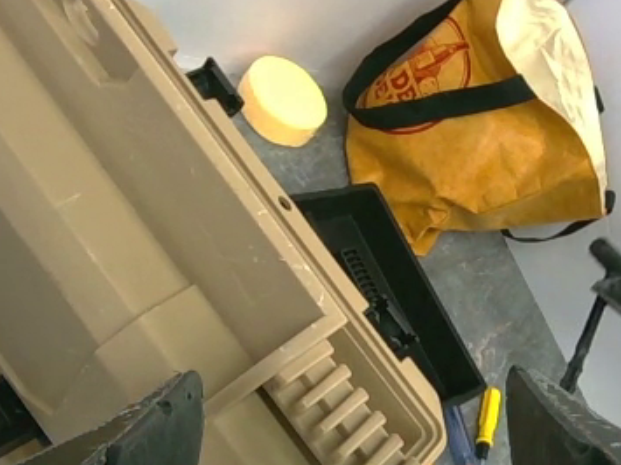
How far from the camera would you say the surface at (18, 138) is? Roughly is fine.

19 centimetres.

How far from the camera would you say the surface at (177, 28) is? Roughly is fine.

80 centimetres.

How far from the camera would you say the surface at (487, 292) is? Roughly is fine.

93 centimetres.

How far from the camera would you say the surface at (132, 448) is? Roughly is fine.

10 centimetres.

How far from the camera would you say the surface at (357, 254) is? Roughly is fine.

82 centimetres.

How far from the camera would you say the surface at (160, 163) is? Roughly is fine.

18 centimetres.

